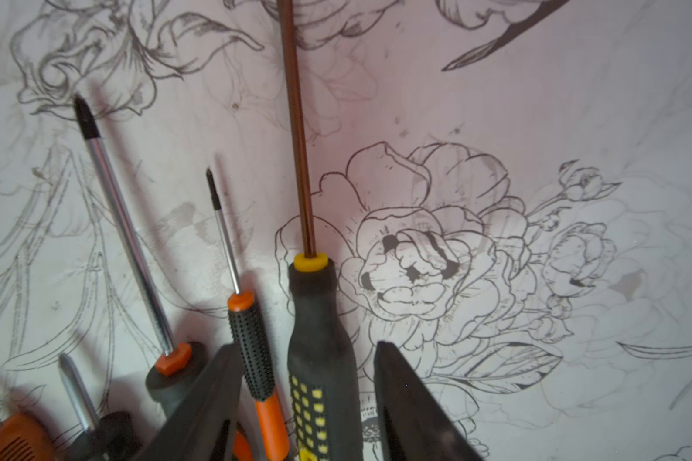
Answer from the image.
Query: Figure out whether the thin orange-handled screwdriver at column 254, row 345 lies left or right of the hand.
Result: left
Query: how far forward must the claw go to be level with the thin orange-handled screwdriver at column 254, row 345
Use centimetres.
Result: 2.1
